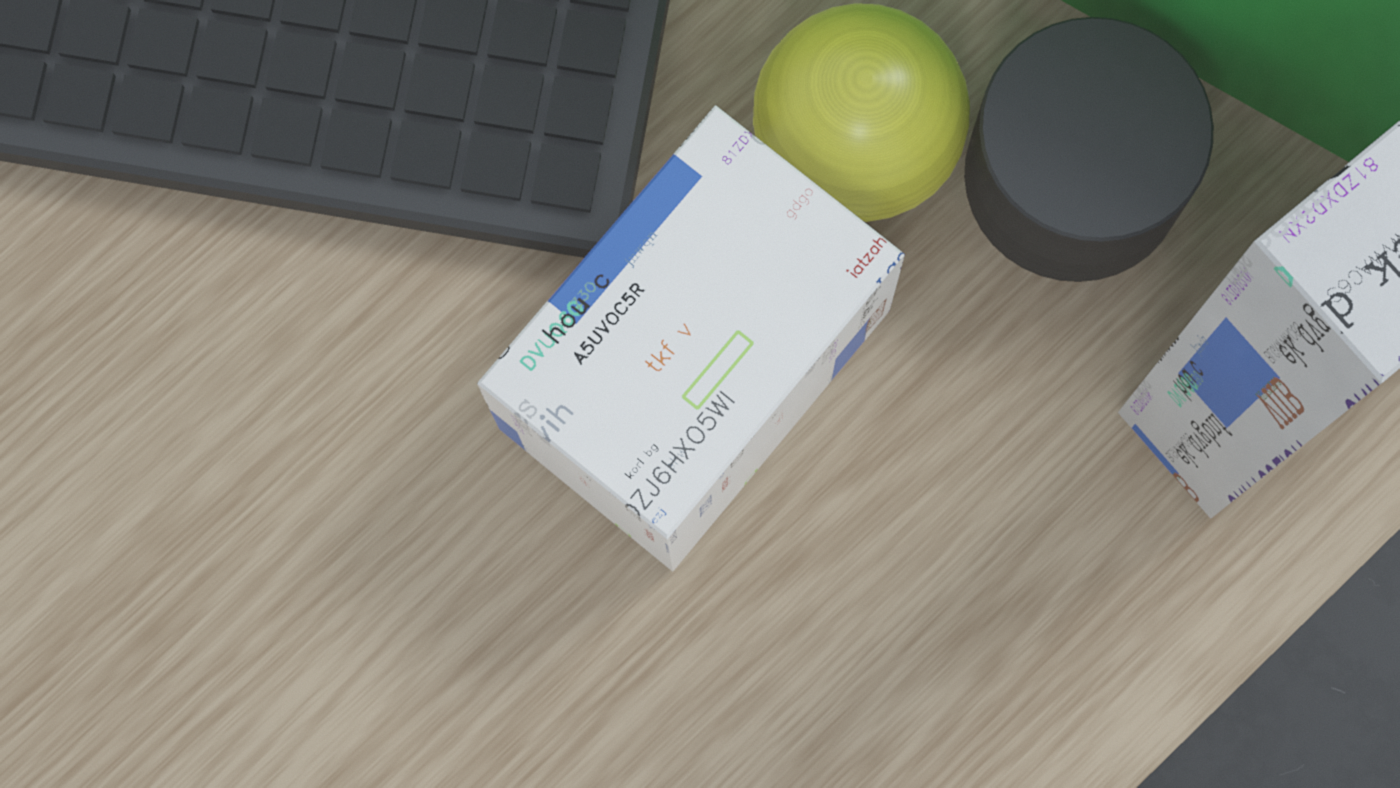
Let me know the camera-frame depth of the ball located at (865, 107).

About 63 centimeters.

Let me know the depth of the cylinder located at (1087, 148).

About 64 centimeters.

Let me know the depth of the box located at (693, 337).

About 62 centimeters.

